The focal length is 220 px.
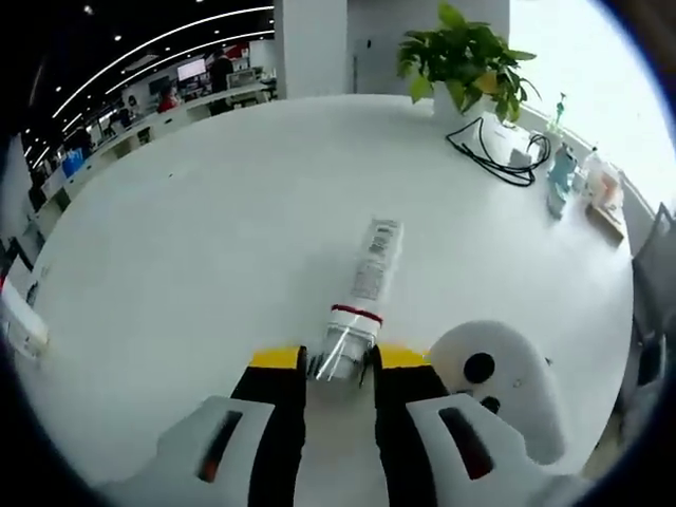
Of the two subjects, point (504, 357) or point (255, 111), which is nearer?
point (504, 357)

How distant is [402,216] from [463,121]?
39.1 cm

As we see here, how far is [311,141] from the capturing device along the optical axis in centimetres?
38.4

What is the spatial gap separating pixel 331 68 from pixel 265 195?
2.529m

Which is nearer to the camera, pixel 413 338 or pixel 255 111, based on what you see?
pixel 413 338

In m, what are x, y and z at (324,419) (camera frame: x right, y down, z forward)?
(-0.009, 0.102, 0.104)

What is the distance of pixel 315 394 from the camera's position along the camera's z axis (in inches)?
4.55

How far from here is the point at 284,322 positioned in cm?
15.0

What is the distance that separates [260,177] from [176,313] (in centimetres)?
21.2

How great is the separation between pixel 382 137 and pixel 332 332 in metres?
0.409

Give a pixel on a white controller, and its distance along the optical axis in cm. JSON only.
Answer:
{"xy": [494, 380], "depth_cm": 7.4}

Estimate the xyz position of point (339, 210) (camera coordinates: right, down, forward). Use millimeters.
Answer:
(0, -41, 235)

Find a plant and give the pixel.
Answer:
(465, 58)

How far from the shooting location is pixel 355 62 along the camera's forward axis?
2326 millimetres

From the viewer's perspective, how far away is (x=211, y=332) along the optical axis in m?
0.140

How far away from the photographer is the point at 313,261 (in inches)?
7.43

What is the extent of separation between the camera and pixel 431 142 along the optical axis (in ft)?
1.335

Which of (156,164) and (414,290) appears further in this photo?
(156,164)

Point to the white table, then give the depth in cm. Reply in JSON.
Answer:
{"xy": [211, 232], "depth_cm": 21.4}

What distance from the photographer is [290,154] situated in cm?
34.0
